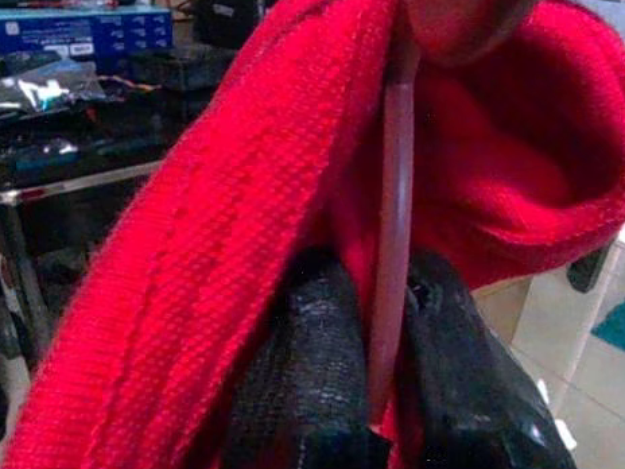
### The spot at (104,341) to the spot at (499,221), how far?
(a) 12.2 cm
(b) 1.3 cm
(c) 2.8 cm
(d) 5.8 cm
d

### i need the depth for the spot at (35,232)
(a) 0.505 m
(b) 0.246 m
a

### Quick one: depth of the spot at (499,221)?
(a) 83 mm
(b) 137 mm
a

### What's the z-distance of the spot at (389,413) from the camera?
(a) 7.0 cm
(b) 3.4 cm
a

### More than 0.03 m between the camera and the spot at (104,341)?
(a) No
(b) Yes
b

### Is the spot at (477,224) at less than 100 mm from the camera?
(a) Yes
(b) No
a

